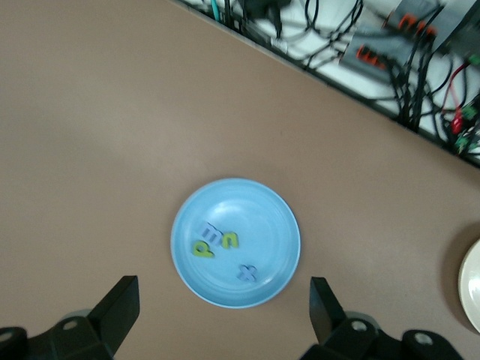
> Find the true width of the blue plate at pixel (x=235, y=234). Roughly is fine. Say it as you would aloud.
Twenty centimetres.
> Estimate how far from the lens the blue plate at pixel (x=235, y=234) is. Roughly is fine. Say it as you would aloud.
Forty-seven centimetres.
